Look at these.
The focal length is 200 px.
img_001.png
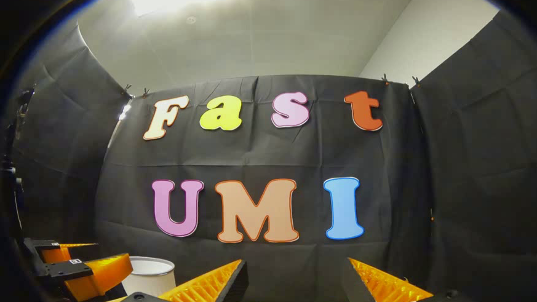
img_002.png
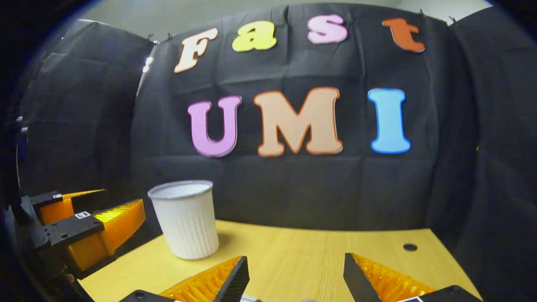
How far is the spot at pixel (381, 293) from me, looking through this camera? 62 millimeters
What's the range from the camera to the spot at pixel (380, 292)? 63 millimeters
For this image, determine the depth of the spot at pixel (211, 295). 73 millimeters
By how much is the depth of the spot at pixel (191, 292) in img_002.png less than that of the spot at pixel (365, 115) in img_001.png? 754 millimeters
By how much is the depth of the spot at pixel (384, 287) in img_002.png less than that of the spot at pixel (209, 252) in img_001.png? 604 millimeters
